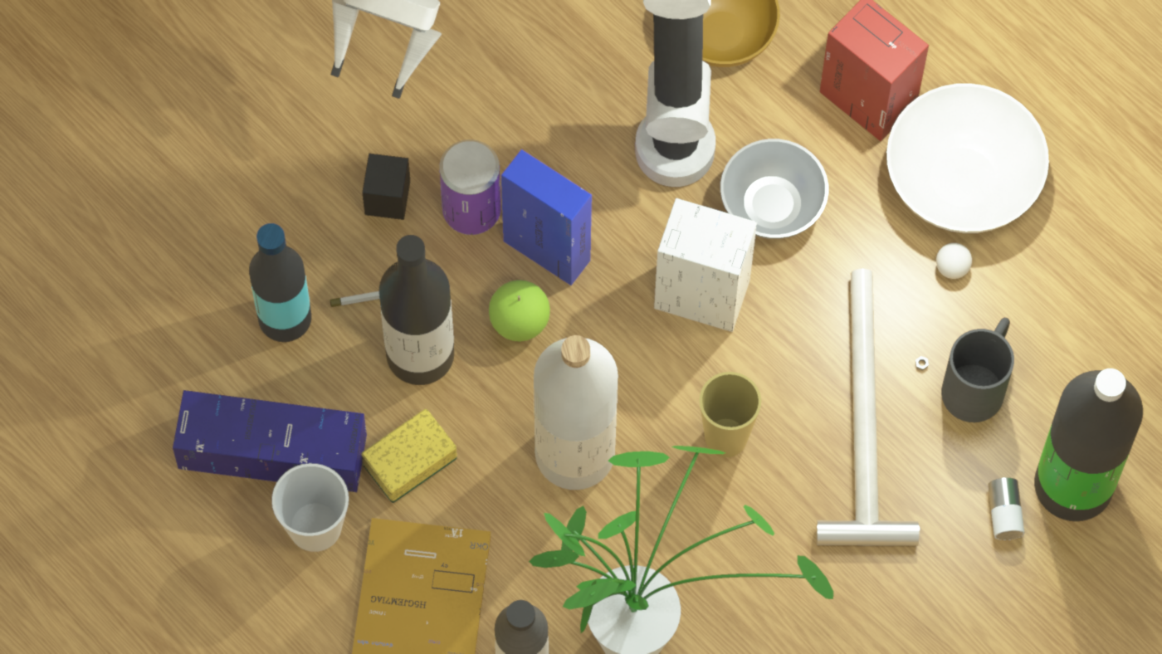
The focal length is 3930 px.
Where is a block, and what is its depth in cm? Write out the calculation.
Location: (386, 186)
Opposite edges: (382, 216), (390, 156)
Apparent size = sqrt((390 - 382)^2 + (216 - 156)^2) = 61 px
Actual size ≈ 7.1 cm
Distance = focal length * actual size / apparent size = 3930 * 7.1 / 61 = 457.4 cm
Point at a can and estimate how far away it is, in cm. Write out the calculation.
Location: (470, 187)
Opposite edges: (441, 188), (500, 185)
Apparent size = sqrt((500 - 441)^2 + (188 - 185)^2) = 59 px
Actual size ≈ 6.5 cm
Distance = focal length * actual size / apparent size = 3930 * 6.5 / 59 = 433.0 cm
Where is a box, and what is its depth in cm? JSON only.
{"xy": [546, 217], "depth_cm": 426.8}
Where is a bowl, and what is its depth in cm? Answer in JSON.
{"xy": [738, 31], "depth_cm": 451.3}
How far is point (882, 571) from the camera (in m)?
4.28
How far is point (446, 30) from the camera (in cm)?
451.6
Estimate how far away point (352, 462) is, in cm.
424.7
